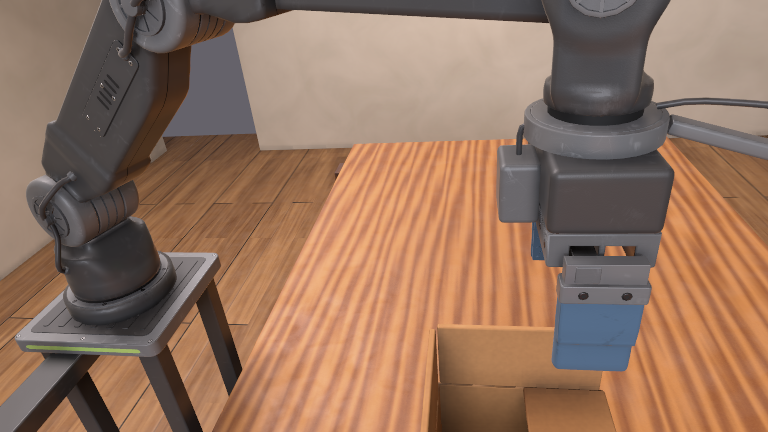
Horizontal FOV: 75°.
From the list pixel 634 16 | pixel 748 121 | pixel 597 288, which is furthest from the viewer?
pixel 748 121

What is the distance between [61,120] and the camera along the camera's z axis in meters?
0.51

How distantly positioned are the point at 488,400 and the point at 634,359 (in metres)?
0.31

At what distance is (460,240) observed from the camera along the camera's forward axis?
100.0 cm

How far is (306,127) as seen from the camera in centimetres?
345.4

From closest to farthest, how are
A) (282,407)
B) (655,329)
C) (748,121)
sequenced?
(282,407)
(655,329)
(748,121)

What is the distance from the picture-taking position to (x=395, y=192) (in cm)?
120.5

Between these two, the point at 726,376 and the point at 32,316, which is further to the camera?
the point at 32,316

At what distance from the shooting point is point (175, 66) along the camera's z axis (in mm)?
442

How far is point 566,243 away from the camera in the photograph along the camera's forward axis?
250mm

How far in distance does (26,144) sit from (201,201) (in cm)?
88.8

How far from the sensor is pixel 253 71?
10.843 ft

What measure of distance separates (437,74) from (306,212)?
1220 mm

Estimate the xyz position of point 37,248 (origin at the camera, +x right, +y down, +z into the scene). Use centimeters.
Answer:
(-179.8, 16.9, 261.9)

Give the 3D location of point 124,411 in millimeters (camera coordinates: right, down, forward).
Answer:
(-852, 642, 1658)

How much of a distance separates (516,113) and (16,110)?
108.56 inches

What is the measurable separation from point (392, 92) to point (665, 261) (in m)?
2.56

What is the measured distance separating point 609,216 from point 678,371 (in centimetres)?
56.5

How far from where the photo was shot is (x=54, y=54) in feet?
8.98

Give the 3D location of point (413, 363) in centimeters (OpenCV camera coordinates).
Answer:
(4.3, 21.4, 73.2)

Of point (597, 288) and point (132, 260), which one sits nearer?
point (597, 288)

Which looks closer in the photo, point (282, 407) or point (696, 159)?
point (282, 407)

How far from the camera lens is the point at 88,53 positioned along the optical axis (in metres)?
0.44
